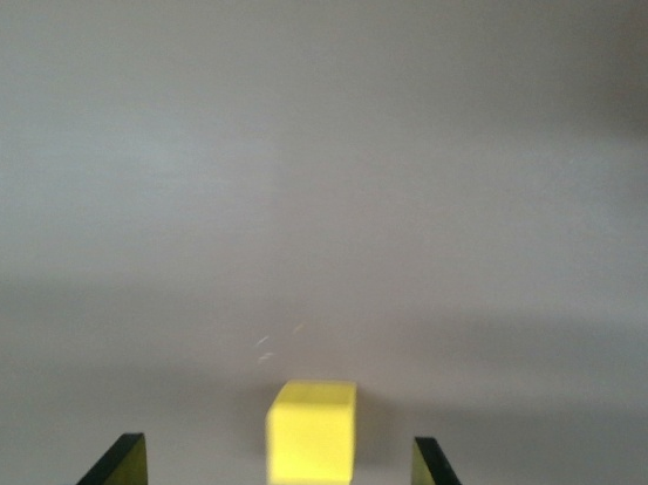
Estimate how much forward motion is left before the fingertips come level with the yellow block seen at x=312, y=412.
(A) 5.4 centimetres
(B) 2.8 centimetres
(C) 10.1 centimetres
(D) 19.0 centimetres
(C)
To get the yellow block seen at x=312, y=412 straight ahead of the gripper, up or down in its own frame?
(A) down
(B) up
(A)
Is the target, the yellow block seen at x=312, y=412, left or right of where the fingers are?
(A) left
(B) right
(B)
